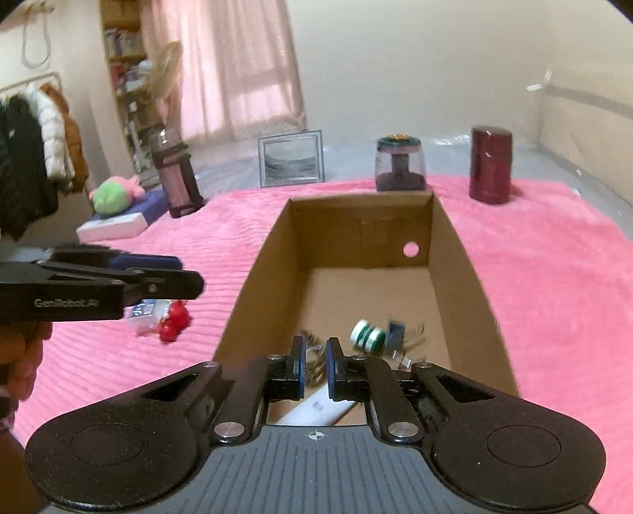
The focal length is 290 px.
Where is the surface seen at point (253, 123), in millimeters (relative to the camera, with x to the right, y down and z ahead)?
(-466, -1162, 2065)

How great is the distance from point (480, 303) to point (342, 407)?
170 millimetres

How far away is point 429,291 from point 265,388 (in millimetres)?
379

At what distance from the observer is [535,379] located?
0.26m

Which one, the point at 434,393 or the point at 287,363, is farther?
the point at 287,363

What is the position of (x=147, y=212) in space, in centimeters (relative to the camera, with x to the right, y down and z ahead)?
(-54.9, -20.0, 85.5)

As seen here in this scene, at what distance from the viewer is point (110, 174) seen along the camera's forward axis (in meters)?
1.67

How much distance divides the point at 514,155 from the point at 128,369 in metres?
1.42

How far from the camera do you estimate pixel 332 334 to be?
0.38m

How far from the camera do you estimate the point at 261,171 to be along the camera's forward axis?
3.069 ft

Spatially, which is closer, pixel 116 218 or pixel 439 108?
pixel 116 218

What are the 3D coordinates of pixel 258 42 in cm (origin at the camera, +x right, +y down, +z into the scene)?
(-40.7, -169.2, 167.1)

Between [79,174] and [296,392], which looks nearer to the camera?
[296,392]

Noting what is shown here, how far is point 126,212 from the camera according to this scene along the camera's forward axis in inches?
34.13

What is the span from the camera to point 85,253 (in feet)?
0.55

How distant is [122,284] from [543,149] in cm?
164.3

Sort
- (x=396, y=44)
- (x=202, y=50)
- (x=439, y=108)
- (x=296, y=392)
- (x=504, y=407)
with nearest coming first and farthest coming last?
(x=504, y=407)
(x=296, y=392)
(x=396, y=44)
(x=439, y=108)
(x=202, y=50)

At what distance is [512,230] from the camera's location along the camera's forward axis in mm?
508

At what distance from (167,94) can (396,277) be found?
2.11 metres

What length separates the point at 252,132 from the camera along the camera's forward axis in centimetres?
211.0

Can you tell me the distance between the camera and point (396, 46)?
1031 mm

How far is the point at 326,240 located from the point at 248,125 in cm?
202.8

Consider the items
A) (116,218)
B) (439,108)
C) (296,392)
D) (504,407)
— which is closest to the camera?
(504,407)
